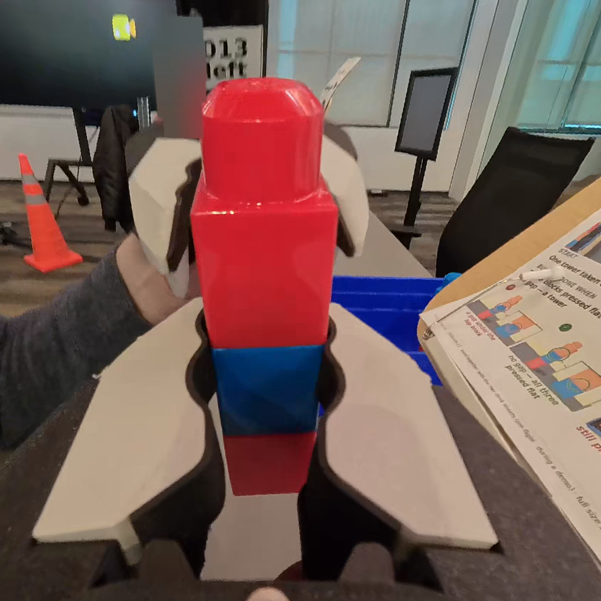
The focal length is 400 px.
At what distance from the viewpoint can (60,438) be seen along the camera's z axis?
0.071 m

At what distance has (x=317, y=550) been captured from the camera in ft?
0.975

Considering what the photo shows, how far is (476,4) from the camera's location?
4.581 m

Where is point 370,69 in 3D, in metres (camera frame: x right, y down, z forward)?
(0.737, -2.515, 4.788)

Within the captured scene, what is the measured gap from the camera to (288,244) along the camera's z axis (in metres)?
0.090

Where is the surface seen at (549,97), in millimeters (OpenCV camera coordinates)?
(2690, -2180, 4908)

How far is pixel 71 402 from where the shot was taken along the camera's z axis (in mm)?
80

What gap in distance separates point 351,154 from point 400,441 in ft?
0.438

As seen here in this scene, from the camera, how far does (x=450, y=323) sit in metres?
0.312

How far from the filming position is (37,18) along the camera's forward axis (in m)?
3.112

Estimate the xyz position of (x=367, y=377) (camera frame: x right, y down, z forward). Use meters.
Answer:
(0.015, 0.019, 0.094)

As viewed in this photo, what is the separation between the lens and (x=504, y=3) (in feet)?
14.682

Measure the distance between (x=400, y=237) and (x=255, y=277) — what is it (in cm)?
166.2

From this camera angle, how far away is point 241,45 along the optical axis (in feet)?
0.714
